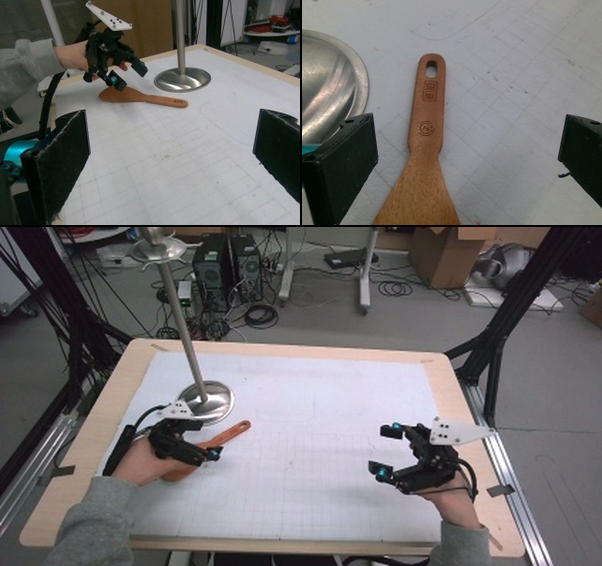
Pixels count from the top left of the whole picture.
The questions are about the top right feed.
real distance the spatula at (424, 140) to pixel (600, 53) (cm) ... 22.5
lens-to-pixel (600, 53) distance (cm) ... 23.2
spatial distance pixel (398, 46) to pixel (524, 175) (cm) ... 16.0
pixel (329, 206) or the spatula at (424, 140) farther away ... spatula at (424, 140)
proximity winner pixel (524, 175) vs pixel (398, 46) ... pixel (524, 175)
depth difference (pixel (557, 49) farther than pixel (375, 127)) (cm) ... 7.3
